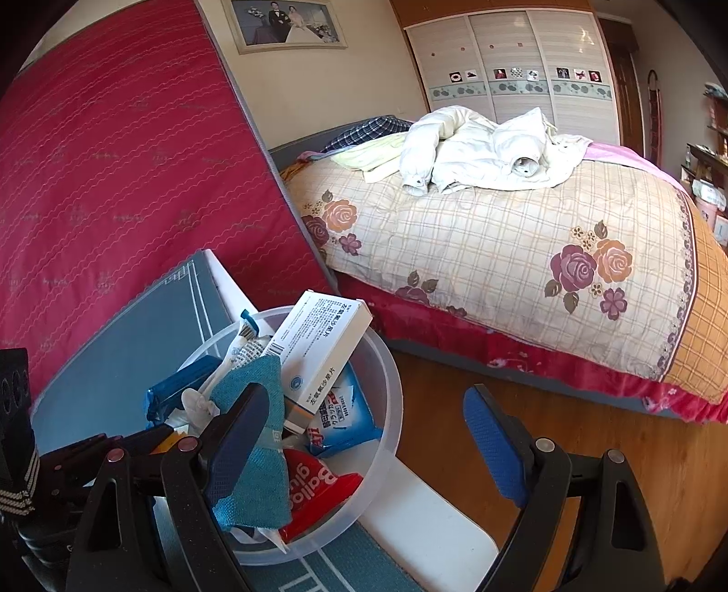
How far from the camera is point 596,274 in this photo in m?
0.545

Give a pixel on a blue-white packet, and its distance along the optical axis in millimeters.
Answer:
[345,419], 170 millimeters

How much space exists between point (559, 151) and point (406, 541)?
101.5 cm

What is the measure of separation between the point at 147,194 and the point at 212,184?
20.4 cm

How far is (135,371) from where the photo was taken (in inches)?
12.20

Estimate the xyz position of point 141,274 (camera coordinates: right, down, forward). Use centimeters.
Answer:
(-61.6, -7.0, 60.3)

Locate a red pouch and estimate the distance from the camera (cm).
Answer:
[318, 493], 13.0 cm

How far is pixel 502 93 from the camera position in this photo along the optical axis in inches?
88.32

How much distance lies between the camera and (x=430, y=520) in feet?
0.410

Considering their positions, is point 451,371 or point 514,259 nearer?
point 514,259

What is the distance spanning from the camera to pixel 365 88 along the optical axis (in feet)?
6.769

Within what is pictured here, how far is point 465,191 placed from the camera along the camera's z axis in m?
0.773

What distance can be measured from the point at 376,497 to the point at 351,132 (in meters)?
1.291

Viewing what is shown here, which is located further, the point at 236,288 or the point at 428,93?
the point at 428,93

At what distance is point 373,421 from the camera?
16.5 centimetres

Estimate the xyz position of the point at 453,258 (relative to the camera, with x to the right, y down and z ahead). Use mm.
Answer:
(260, -111, 790)

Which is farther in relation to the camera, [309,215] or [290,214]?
[309,215]

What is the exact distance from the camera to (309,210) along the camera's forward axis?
991 millimetres

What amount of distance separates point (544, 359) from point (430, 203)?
58.3 centimetres

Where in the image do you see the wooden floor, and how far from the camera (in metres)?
(592,433), 0.590 metres
